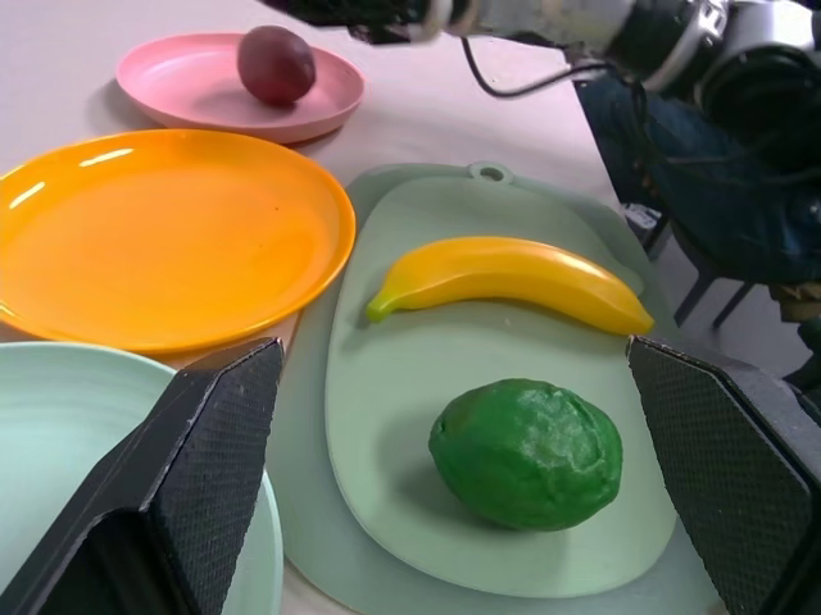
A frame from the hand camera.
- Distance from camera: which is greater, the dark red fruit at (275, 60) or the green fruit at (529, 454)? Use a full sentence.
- In this photo, of the dark red fruit at (275, 60) and the green fruit at (529, 454), the more distant one is the dark red fruit.
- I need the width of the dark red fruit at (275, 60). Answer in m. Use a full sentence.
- The real width of the dark red fruit at (275, 60) is roughly 0.060 meters.
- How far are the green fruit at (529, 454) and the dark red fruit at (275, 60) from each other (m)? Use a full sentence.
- A straight line from the green fruit at (529, 454) to the dark red fruit at (275, 60) would be 0.361 meters long.
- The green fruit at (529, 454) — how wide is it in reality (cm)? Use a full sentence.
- The physical width of the green fruit at (529, 454) comes out to 6.6 centimeters.
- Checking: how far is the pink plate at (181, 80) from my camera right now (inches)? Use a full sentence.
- From where the picture was taken, the pink plate at (181, 80) is about 16.7 inches away.
